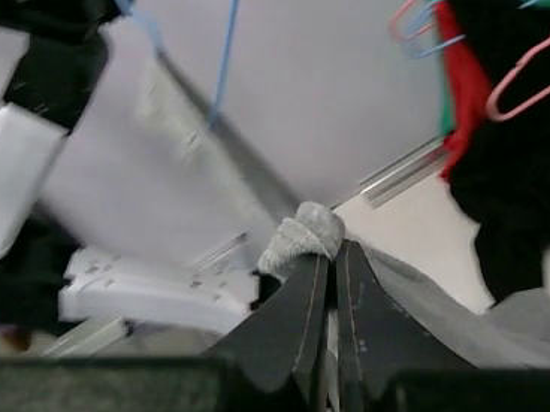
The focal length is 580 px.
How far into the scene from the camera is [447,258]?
74.0 cm

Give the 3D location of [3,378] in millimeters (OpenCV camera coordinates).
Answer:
(-15, 10, 35)

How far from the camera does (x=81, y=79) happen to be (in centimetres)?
44.0

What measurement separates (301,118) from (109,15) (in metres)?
0.499

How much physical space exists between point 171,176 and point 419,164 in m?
0.374

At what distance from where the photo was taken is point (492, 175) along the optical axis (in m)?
0.739

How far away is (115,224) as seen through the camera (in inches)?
36.33

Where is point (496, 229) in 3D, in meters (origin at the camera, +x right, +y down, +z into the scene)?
(0.276, 0.029, 0.700)

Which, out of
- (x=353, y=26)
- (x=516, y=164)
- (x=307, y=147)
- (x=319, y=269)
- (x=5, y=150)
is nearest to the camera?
(x=319, y=269)

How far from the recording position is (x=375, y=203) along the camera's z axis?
0.876 metres

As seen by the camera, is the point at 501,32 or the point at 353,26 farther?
the point at 353,26

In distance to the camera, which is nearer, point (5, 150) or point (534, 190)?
point (5, 150)

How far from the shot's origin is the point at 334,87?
0.873m

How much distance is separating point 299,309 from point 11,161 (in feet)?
1.476

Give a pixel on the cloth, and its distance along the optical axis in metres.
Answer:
(531, 329), 0.608 metres

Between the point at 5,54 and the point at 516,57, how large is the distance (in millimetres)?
609

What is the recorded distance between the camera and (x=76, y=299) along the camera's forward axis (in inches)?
22.90

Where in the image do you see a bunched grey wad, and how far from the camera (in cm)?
(304, 235), 13.6 cm

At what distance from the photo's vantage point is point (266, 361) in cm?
7.5
